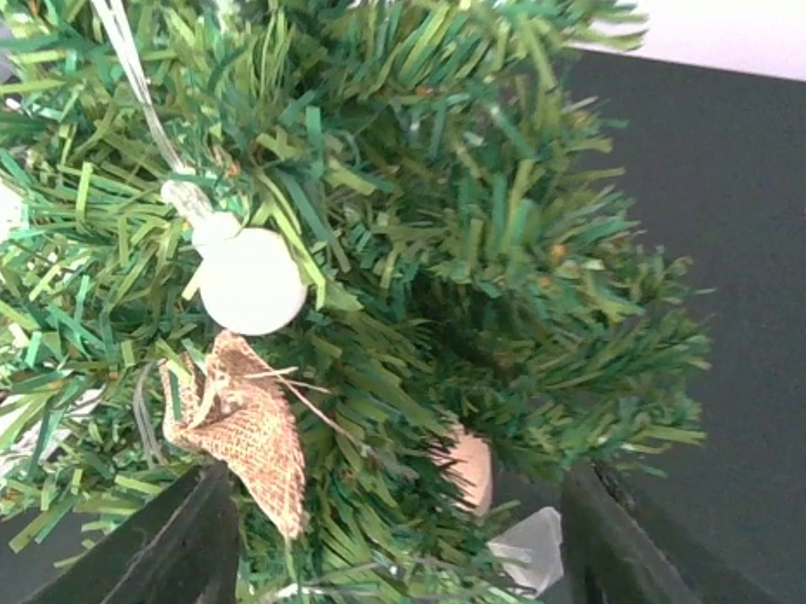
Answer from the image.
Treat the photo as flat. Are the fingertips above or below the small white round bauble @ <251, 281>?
Below.
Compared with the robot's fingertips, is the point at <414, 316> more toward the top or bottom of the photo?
Top.
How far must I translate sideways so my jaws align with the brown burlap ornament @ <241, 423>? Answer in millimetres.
Left by 29 millimetres.
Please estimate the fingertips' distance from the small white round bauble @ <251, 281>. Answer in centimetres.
3.7 centimetres.
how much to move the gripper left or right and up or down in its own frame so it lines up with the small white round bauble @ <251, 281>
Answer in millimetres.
Left by 21 millimetres, up by 28 millimetres.
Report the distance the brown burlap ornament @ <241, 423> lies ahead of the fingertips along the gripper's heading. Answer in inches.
1.1 inches.
